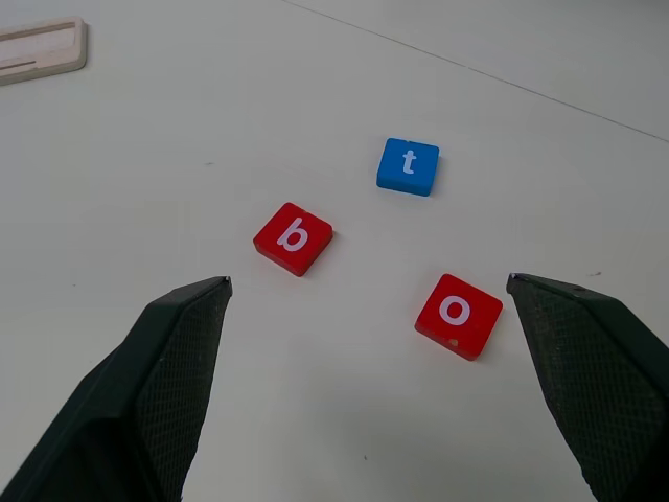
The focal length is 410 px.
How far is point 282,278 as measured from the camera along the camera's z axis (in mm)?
208

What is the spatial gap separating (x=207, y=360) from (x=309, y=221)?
0.445 ft

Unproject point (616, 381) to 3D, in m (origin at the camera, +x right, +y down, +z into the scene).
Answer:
(0.046, 0.021, 0.065)

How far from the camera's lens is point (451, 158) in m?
0.240

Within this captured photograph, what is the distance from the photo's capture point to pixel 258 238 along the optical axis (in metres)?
0.211

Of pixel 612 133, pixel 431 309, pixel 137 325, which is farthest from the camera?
pixel 612 133

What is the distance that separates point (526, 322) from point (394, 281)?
107 mm

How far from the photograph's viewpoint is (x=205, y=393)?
0.276ft

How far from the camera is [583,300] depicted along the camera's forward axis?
0.251 feet

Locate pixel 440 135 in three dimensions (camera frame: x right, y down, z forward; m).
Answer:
(0.068, -0.070, 0.249)

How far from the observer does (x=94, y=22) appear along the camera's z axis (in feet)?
1.050

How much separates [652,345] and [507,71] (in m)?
0.265

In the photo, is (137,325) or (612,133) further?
(612,133)

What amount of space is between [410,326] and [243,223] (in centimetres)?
10.4

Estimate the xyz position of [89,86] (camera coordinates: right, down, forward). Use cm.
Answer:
(-16.8, -11.5, 28.7)

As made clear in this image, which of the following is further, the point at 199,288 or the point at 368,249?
the point at 368,249

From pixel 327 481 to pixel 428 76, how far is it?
0.252 meters

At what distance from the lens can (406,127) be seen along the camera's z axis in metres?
0.255

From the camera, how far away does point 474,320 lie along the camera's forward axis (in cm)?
17.9

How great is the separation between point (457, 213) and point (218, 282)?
0.158 meters

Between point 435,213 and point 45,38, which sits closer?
point 435,213

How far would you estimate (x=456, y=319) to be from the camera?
0.180 metres

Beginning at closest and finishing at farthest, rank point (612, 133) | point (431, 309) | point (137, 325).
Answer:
point (137, 325), point (431, 309), point (612, 133)
